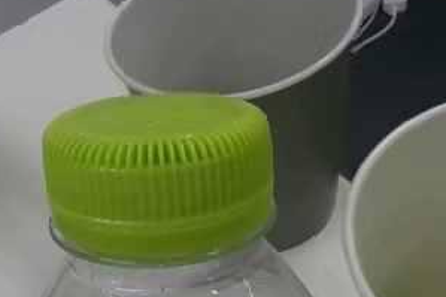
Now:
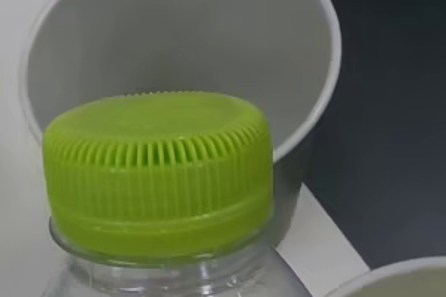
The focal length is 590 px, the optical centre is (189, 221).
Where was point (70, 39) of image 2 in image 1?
[139, 36]
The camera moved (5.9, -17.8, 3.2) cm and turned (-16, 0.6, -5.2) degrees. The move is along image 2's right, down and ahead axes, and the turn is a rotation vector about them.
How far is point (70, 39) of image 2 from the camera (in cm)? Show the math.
Same point in image 1: (139, 36)
Lens distortion: small
With the camera's turn undone = (139, 36) rotated by (16, -0.6, 5.2) degrees = (153, -173)
Parallax in y = -173 - 39 = -212 px
Pixels from centre = -173 - 221 = -394 px
Depth = (focal length · move down - pixels from centre · move ahead) / parallax = (590 · (-17.8) - (-394) · 3.2) / (-212) = (-10502 - (-1260.8)) / (-212) = -9241.2 / (-212) = 43.6 cm
